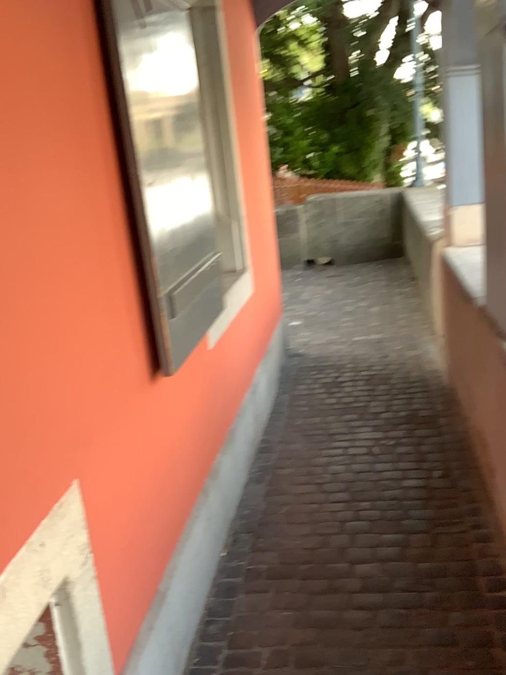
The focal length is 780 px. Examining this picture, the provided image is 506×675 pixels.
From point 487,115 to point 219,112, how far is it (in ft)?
4.23

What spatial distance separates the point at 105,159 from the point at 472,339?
181 cm

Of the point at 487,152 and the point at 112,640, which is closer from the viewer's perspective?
the point at 112,640

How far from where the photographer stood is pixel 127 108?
1990 millimetres

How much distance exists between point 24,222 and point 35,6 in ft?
1.53

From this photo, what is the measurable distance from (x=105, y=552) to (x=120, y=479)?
0.20 m

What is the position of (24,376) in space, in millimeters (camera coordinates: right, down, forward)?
(-405, 70, 1403)

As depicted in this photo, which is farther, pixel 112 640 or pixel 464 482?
pixel 464 482

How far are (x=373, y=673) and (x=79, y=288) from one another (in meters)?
1.28

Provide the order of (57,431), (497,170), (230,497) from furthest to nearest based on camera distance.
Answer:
(230,497), (497,170), (57,431)

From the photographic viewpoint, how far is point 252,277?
13.5 ft

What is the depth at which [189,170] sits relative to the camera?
2.64 m

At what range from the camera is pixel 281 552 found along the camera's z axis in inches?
108

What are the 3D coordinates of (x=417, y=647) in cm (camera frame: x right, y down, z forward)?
(46, 88, 216)

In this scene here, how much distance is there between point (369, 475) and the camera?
129 inches

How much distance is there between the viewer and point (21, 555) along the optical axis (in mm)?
1327

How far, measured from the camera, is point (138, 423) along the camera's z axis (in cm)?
203

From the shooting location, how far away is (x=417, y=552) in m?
2.65

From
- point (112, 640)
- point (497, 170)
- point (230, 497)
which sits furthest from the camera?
point (230, 497)

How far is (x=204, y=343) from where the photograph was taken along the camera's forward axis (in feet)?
9.09

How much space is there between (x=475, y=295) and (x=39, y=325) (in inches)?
91.8

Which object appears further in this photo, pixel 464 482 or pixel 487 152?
pixel 464 482

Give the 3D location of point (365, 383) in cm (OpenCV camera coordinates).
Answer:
(65, 26, 445)
